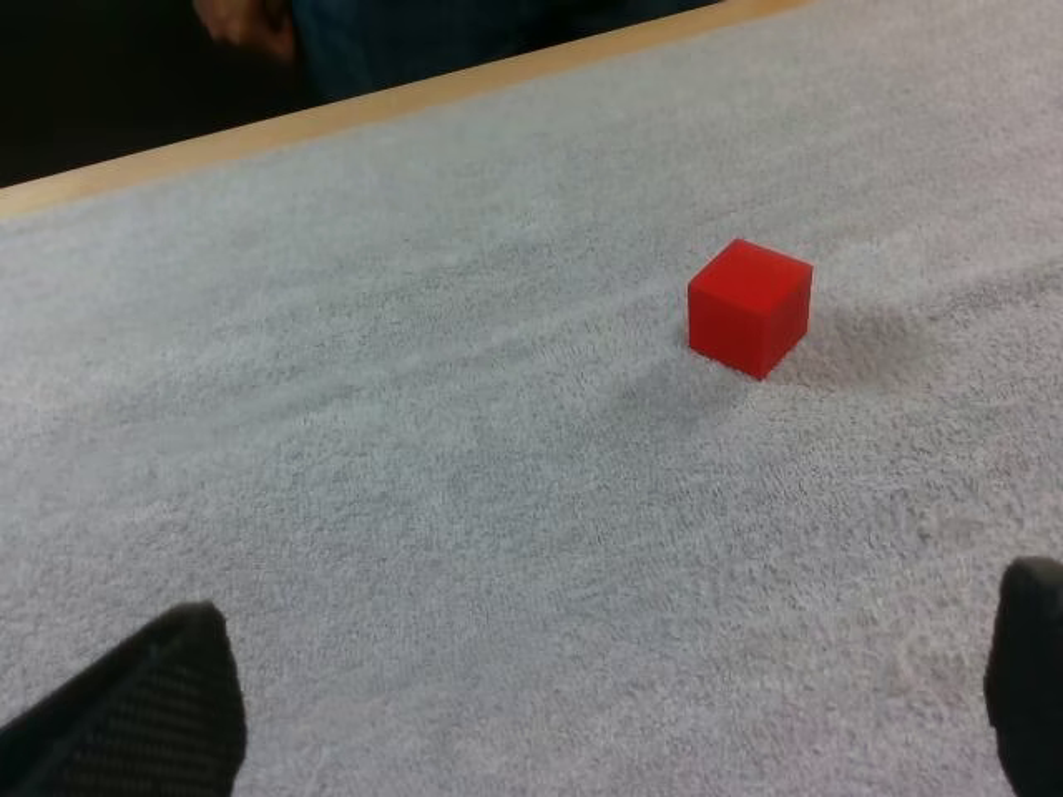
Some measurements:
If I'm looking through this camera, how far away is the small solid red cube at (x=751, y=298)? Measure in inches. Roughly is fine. approximately 16 in
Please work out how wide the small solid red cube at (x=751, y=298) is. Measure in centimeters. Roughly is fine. approximately 6 cm
